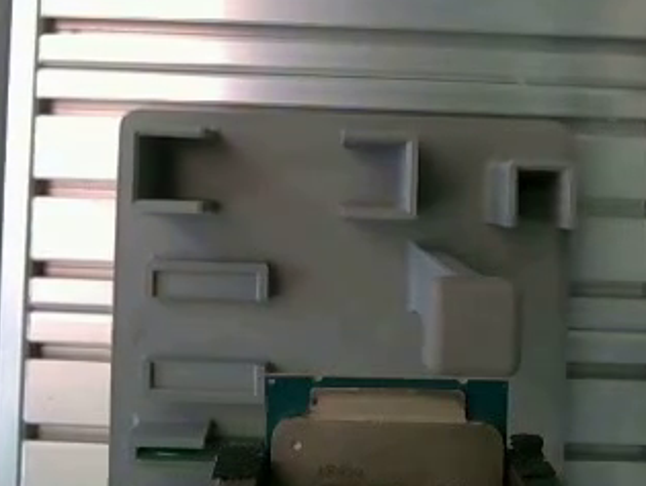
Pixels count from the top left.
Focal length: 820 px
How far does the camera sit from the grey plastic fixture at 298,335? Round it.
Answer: Somewhere near 16 inches.
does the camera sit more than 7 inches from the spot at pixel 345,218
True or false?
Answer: True.
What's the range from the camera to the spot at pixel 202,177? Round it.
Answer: Somewhere near 15 inches.
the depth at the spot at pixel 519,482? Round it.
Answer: It's about 6 inches away.
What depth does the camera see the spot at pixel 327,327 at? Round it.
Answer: It's roughly 16 inches from the lens.
